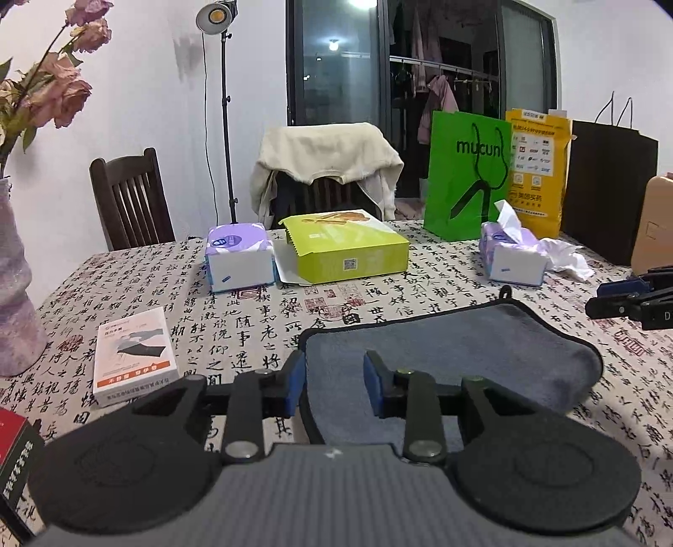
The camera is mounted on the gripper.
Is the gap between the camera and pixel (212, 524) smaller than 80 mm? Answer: yes
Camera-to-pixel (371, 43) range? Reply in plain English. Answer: Pixel (371, 43) lies at roughly 1691 mm from the camera.
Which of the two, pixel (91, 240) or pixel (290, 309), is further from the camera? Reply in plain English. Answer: Of pixel (91, 240) and pixel (290, 309), the one farther from the camera is pixel (91, 240).
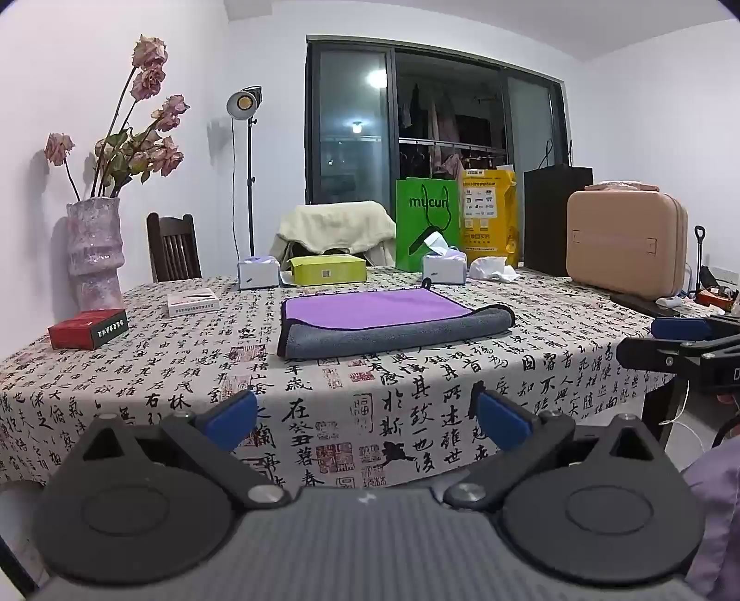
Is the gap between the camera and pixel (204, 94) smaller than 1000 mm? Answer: no
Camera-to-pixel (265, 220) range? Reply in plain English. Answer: Pixel (265, 220) lies at roughly 2158 mm from the camera.
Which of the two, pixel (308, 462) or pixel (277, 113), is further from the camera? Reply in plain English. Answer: Of pixel (308, 462) and pixel (277, 113), the one farther from the camera is pixel (277, 113).
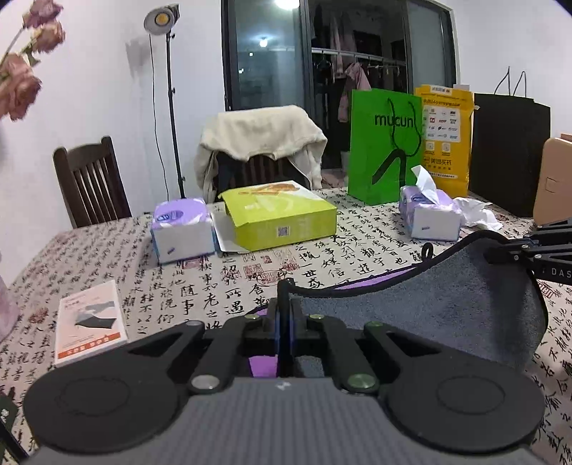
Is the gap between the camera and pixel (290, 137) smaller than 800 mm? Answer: no
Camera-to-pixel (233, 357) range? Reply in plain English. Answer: Pixel (233, 357) lies at roughly 71 mm from the camera.
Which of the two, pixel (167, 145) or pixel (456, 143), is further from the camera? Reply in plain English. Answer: Of pixel (167, 145) and pixel (456, 143), the one farther from the camera is pixel (167, 145).
